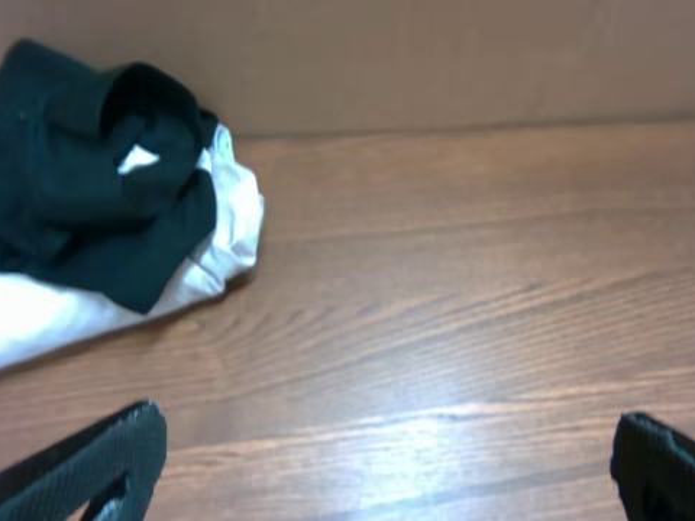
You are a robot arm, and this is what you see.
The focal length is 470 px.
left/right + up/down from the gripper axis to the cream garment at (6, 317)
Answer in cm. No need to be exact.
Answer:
You'd move 31 centimeters left and 13 centimeters down.
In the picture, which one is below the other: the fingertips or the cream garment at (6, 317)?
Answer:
The fingertips appear below the cream garment at (6, 317) in the picture.
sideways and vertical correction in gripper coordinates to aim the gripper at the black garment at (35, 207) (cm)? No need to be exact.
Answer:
Move 27 centimeters left and 5 centimeters down.
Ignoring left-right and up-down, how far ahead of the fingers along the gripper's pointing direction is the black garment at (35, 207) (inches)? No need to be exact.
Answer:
Roughly 11 inches ahead of the tips.
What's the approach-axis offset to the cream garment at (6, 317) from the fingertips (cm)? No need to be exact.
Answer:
The cream garment at (6, 317): 25 centimeters.
